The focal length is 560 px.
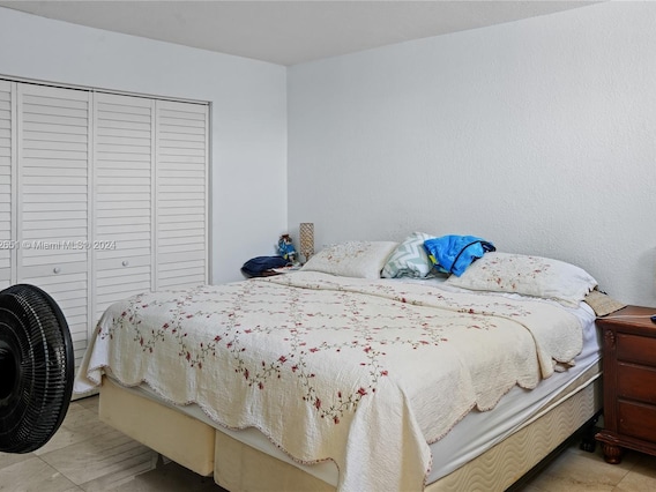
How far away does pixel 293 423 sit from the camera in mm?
1793

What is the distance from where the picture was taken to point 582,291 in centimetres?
277

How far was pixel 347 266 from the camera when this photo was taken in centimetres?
364

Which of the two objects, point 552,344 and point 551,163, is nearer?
point 552,344

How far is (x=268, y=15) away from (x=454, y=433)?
2.61 metres

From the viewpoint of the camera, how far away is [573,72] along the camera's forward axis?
10.1ft

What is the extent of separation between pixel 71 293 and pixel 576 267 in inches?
119

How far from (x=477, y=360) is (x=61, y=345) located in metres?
1.35

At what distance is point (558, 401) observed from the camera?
2423mm

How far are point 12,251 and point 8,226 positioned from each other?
0.47 feet

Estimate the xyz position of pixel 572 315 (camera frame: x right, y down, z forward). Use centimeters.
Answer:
(112, 32, 254)

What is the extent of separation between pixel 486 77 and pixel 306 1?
1.20 meters

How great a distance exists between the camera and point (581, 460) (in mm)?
2675

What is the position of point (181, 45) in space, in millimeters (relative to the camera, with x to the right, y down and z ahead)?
(-1031, -1416, 3990)

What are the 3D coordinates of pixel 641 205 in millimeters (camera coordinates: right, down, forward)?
(1628, -213, 2867)

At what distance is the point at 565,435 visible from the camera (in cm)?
251

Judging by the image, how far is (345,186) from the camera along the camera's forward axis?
14.1ft

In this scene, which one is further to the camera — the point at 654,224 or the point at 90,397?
the point at 90,397

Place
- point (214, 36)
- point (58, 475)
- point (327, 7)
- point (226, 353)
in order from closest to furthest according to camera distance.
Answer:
point (226, 353)
point (58, 475)
point (327, 7)
point (214, 36)

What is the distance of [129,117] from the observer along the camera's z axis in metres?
3.80

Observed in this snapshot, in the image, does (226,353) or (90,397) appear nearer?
(226,353)

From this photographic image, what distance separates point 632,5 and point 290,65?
2590 millimetres

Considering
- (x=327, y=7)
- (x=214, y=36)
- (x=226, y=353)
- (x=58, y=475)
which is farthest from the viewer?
(x=214, y=36)
